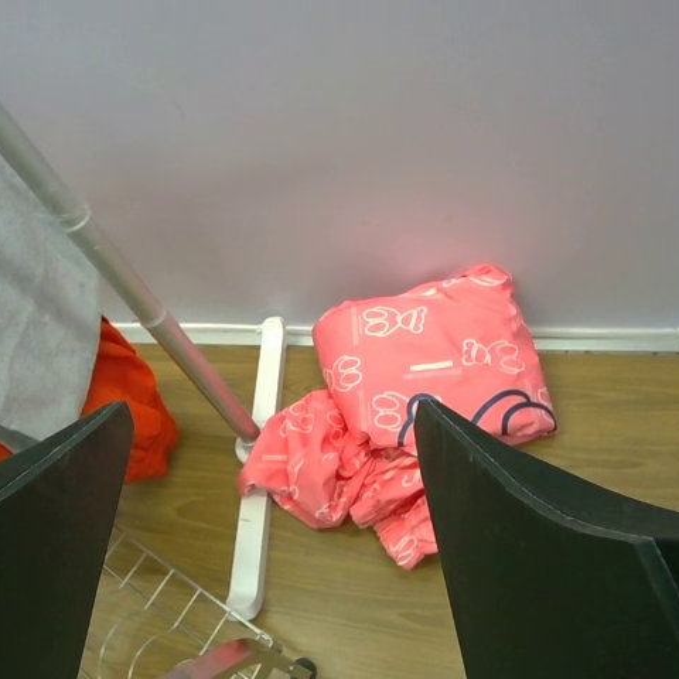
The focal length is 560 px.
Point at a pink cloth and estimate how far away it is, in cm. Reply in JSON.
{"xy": [450, 340], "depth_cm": 57.1}
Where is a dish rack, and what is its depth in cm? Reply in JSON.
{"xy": [157, 625], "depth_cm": 56.5}
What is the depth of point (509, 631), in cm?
8.5
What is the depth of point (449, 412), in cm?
13.1
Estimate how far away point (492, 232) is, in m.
0.569
